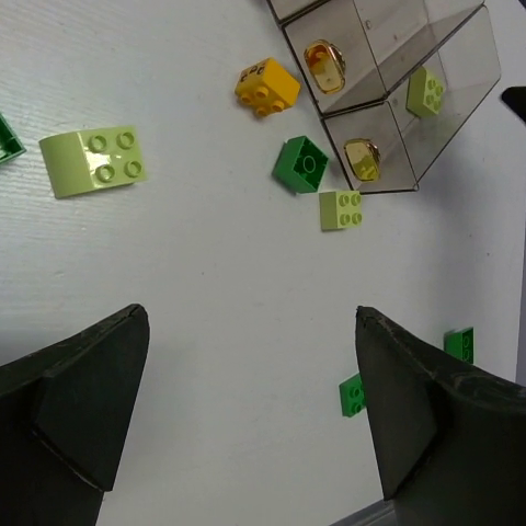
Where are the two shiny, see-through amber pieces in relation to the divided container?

The two shiny amber pieces are inside compartments of the divided container.

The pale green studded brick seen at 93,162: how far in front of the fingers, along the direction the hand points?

approximately 10.7 cm

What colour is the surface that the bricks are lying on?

The surface is white.

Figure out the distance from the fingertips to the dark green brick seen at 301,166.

approximately 20.6 cm

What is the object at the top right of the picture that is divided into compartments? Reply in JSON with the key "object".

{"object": "clear compartment box"}

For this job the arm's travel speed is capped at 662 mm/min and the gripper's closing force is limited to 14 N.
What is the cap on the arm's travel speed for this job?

The arm's travel speed is capped at 662 mm/min.

